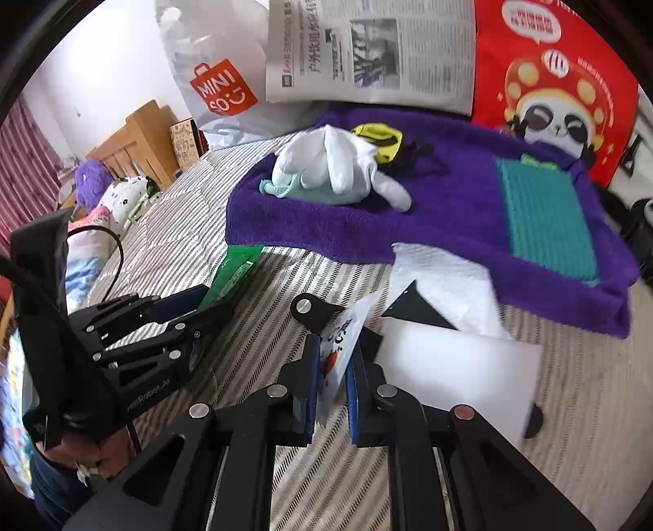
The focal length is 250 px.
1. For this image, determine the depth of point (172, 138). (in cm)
61.6 cm.
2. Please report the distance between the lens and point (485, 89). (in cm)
19.4 cm.
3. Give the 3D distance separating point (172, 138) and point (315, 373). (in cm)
89.0 cm.
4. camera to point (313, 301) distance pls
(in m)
0.174 m.
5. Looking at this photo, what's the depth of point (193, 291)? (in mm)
179 mm.
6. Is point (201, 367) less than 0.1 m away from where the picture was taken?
Nope.
